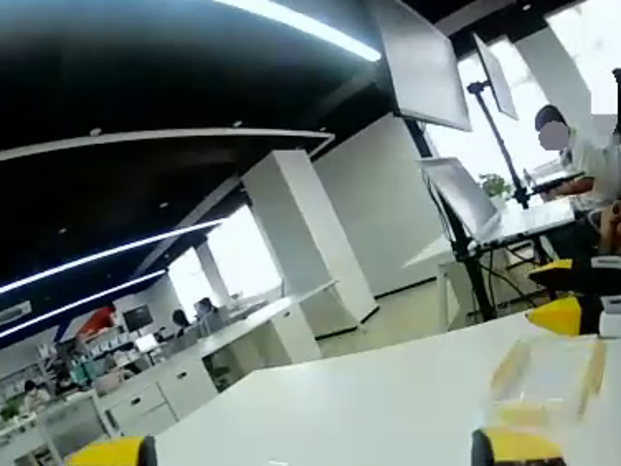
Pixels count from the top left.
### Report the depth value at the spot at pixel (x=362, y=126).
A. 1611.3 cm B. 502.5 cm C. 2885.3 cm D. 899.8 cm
B

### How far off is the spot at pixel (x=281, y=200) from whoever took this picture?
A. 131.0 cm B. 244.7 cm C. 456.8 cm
C

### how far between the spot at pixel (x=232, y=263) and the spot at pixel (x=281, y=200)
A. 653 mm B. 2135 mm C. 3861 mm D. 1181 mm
B

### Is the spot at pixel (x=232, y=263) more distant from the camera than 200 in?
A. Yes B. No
A

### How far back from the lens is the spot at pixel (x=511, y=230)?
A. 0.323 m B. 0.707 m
B

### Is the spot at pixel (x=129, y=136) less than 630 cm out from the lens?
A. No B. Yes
B

